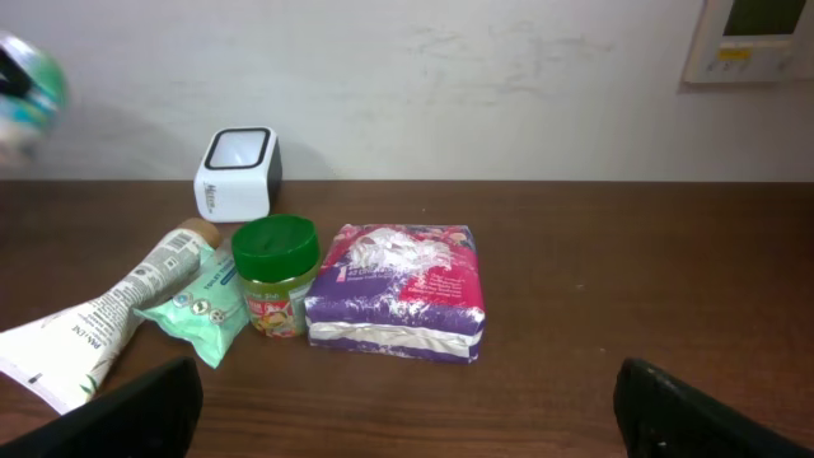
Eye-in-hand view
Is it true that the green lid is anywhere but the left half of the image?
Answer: no
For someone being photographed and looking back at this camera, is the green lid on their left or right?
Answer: right
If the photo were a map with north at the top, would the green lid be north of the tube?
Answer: yes
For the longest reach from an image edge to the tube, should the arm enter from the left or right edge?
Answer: right
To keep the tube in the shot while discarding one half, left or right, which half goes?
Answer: right
